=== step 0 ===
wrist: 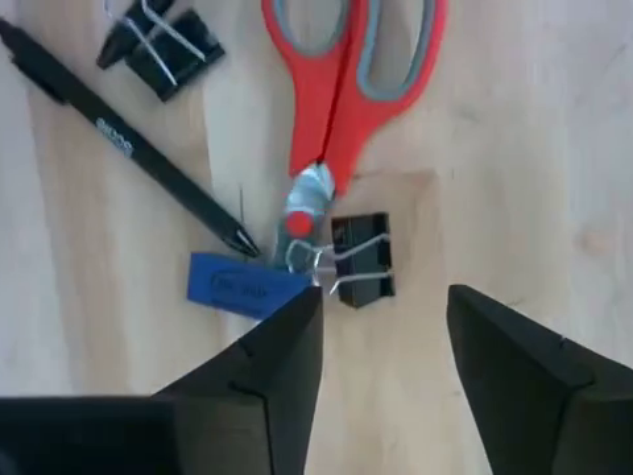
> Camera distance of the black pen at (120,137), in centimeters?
17.4 cm.
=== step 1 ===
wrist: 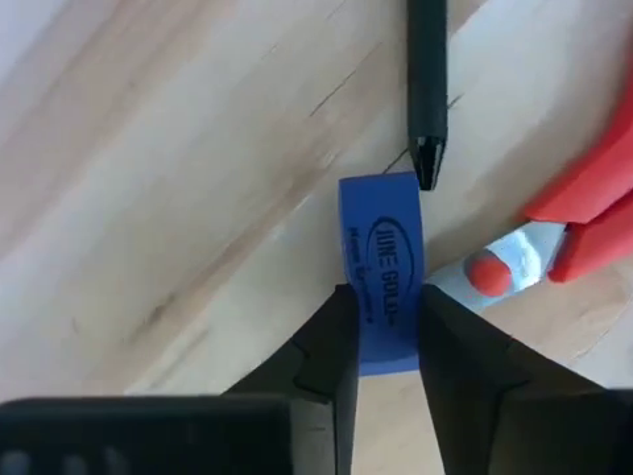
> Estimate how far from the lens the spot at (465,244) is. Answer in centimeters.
11.2 cm.
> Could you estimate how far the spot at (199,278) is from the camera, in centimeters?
11.3 cm.
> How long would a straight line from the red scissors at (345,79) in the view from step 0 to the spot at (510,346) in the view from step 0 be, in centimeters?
11.8 cm.
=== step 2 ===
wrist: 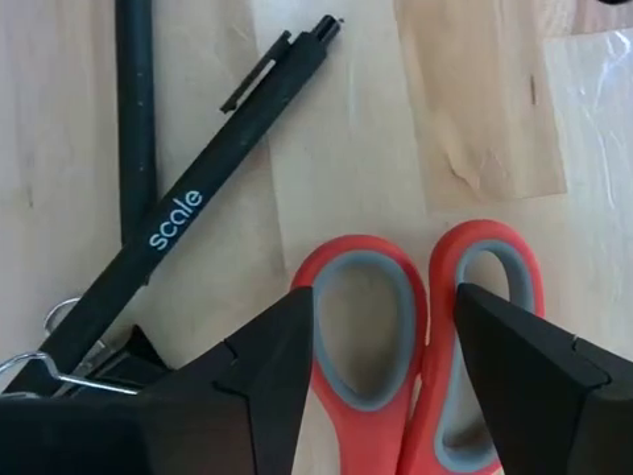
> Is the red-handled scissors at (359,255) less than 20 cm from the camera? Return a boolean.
True
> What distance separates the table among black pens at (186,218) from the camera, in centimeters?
10.7 cm.
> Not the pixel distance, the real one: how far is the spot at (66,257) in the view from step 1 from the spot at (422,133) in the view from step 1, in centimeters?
9.4 cm.
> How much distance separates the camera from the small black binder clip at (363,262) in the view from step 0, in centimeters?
15.7 cm.
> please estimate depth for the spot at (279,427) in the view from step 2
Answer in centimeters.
7.5 cm.
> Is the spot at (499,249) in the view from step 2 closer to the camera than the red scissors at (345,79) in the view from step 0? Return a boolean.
True
